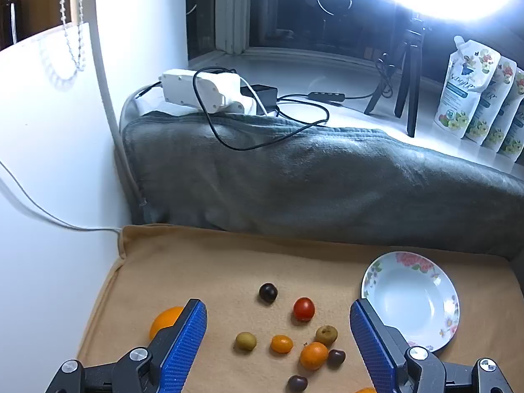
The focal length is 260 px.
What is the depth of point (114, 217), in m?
0.370
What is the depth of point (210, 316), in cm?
34.8
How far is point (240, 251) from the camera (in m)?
0.425
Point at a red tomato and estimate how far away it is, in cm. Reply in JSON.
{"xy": [303, 309], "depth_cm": 34.0}
